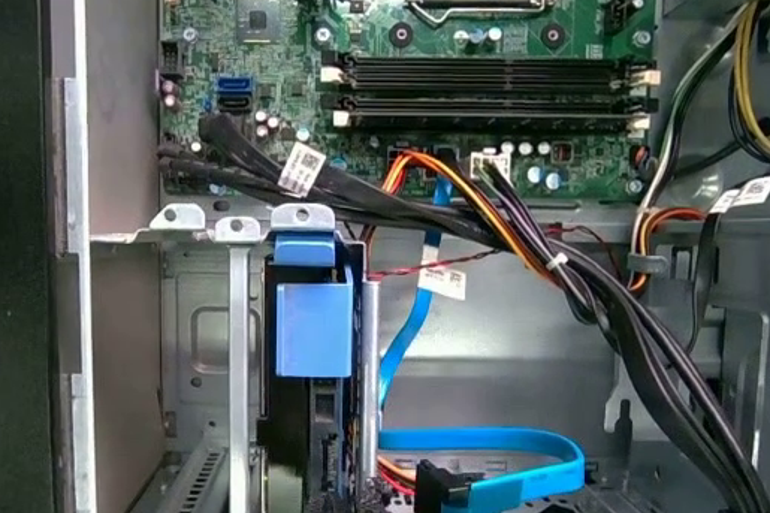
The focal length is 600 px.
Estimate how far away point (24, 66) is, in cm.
14.2
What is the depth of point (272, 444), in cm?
17.2
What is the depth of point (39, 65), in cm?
14.2
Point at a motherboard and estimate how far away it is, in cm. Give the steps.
Pixel: (464, 41)
Edges: (160, 55), (651, 61)
Apparent size = √((651 − 160)² + (61 − 55)²) = 491 px
Physical size ≈ 23.6 cm
Depth = focal length × physical size / apparent size = 600 × 23.6 / 491 = 28.8 cm
